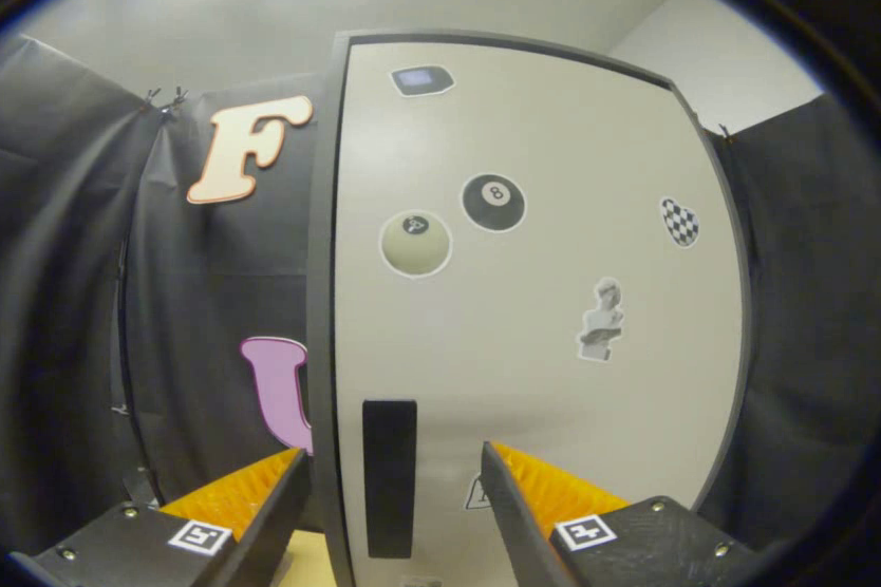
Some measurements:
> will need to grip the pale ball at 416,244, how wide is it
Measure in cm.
It's about 4.2 cm across.
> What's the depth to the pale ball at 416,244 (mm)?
209 mm, roughly.
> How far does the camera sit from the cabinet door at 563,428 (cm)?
20.3 cm from the camera.
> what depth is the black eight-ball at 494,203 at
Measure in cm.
The camera is 21.2 cm from the black eight-ball at 494,203.
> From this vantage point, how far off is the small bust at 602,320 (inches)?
Around 8.2 in.
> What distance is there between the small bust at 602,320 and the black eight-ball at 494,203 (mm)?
Around 117 mm, point to point.
